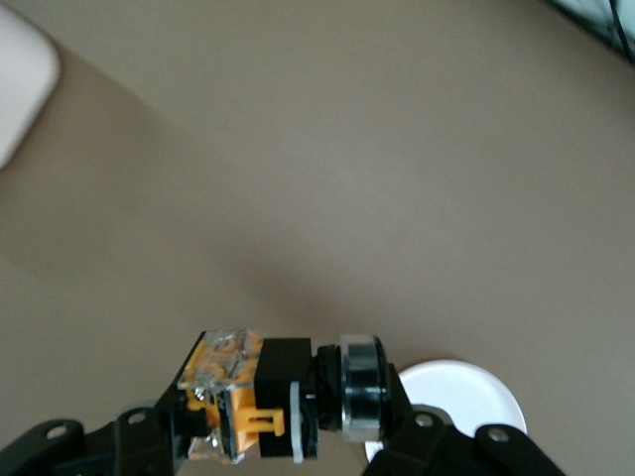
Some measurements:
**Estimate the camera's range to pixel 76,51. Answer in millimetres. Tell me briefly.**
The depth is 463 mm.

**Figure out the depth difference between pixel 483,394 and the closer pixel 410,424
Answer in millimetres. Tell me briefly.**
Pixel 483,394 sits 343 mm further back.

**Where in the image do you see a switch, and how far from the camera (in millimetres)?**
260,394, 114 mm

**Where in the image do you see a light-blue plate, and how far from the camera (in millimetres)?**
No light-blue plate in view, so I can't say.

